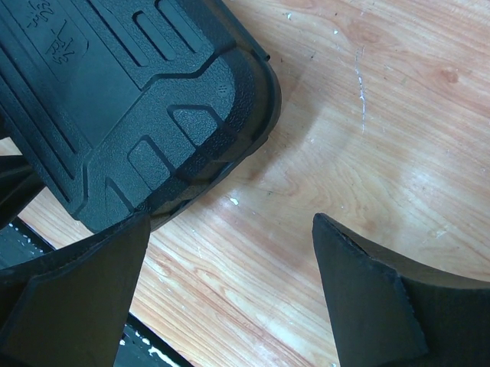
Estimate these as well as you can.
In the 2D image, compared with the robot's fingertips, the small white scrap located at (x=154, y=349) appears lower.
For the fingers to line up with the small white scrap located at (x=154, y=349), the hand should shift 0.068 m to the left.
